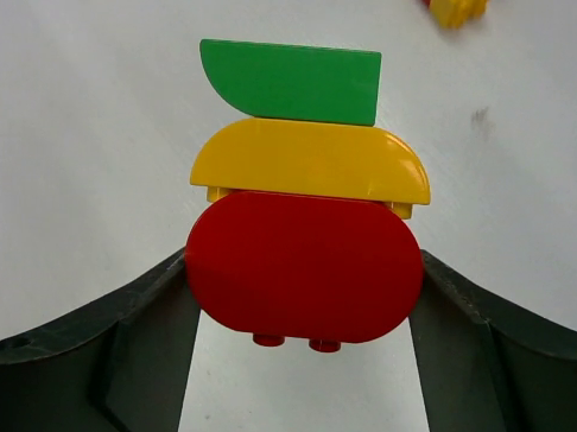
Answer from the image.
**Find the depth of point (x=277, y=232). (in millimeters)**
122 millimeters

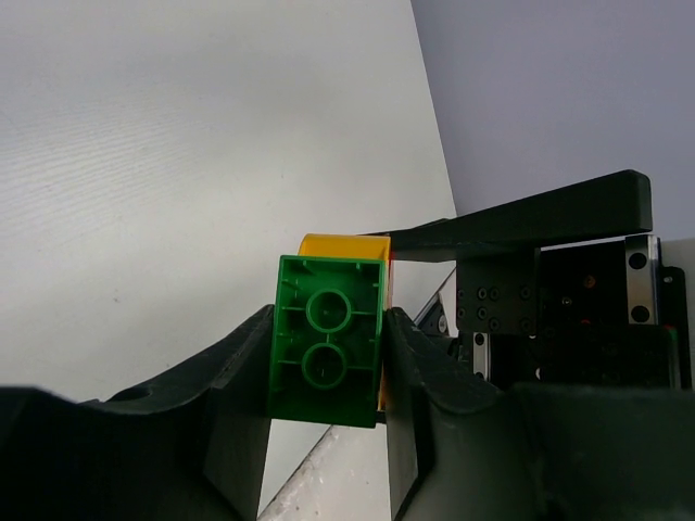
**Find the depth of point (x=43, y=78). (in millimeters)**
272 millimeters

